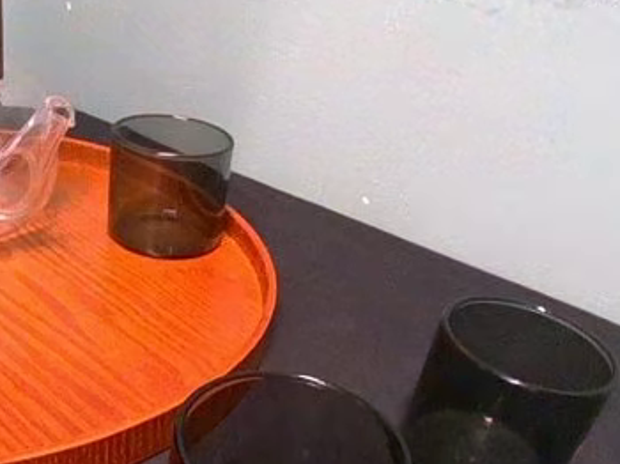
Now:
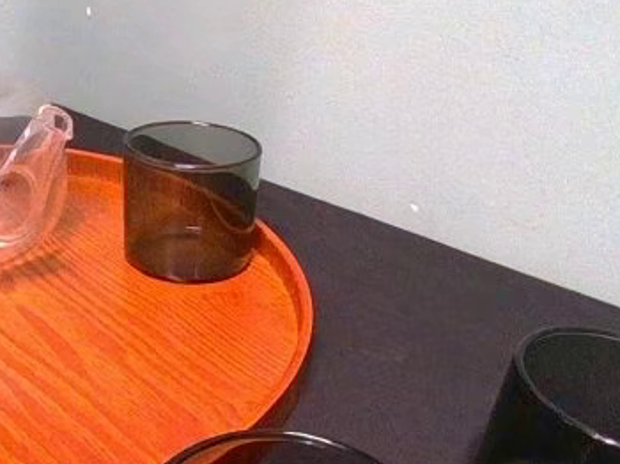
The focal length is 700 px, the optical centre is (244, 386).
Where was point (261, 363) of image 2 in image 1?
[231, 327]
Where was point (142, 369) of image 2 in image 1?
[129, 329]
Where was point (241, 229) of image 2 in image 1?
[214, 213]
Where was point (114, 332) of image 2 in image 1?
[102, 297]
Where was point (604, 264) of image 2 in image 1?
[526, 255]
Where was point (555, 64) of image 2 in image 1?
[487, 79]
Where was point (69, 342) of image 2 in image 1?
[64, 305]
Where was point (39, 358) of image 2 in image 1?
[39, 317]
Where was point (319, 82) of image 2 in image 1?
[282, 84]
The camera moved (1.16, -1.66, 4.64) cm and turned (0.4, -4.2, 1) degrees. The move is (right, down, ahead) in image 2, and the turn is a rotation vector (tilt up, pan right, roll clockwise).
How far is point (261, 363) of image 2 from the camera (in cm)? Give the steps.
In image 1: (231, 327)
Lens distortion: small
Corrected for the turn = (231, 327) rotated by (-0.4, 4.2, -1) degrees = (281, 332)
Parallax in y = 332 - 363 = -31 px
Pixels from centre = 332 - 386 = -54 px
Depth = (focal length · move down - pixels from centre · move ahead) / parallax = (700 · (-1.66) - (-54) · 4.64) / (-31) = (-1162 - (-250.56)) / (-31) = -911.44 / (-31) = 29.4 cm
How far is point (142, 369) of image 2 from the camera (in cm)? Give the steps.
In image 1: (129, 329)
Lens distortion: small
Corrected for the turn = (129, 329) rotated by (-0.4, 4.2, -1) degrees = (180, 336)
Parallax in x = 180 - 142 = 38 px
Pixels from centre = 180 - 244 = -64 px
Depth = (focal length · move right - pixels from centre · move ahead) / parallax = (700 · 1.16 - (-64) · 4.64) / 38 = (812 - (-296.96)) / 38 = 1108.96 / 38 = 29.2 cm
